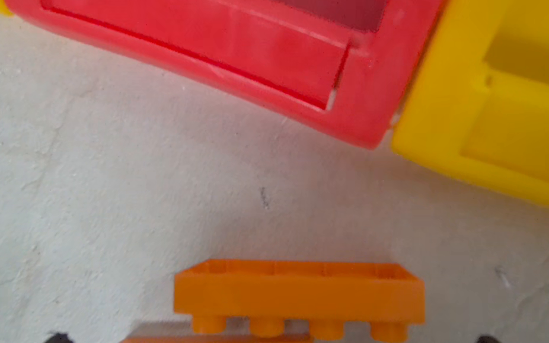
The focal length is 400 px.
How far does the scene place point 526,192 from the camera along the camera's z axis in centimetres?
9.8

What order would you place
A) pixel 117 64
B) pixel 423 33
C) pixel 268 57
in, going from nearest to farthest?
pixel 423 33, pixel 268 57, pixel 117 64

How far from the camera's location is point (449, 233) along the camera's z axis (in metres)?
0.13

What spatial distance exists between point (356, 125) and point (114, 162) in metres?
0.09

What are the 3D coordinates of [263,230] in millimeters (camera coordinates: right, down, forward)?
(-4, 18, 137)

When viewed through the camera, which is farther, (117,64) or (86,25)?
(117,64)

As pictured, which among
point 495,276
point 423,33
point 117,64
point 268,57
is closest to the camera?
point 423,33

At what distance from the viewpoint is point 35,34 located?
0.15 metres

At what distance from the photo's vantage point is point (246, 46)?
0.10 m

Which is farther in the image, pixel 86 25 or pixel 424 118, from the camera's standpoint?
pixel 86 25

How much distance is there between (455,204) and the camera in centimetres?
13.0

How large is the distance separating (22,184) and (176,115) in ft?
0.20

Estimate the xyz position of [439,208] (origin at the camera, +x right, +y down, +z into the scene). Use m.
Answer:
(0.053, 0.011, 0.131)

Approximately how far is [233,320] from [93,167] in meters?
0.07

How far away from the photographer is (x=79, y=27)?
0.385 ft

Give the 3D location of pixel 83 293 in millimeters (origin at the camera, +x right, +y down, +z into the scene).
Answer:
(-67, 39, 143)

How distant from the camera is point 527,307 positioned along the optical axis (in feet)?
0.41

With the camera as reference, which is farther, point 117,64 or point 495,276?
point 117,64

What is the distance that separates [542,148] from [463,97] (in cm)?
2.2

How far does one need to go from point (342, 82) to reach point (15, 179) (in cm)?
12.8

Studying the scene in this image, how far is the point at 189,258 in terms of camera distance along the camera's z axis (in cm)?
14.0

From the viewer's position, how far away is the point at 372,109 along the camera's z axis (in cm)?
9.7

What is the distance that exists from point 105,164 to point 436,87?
0.376 ft
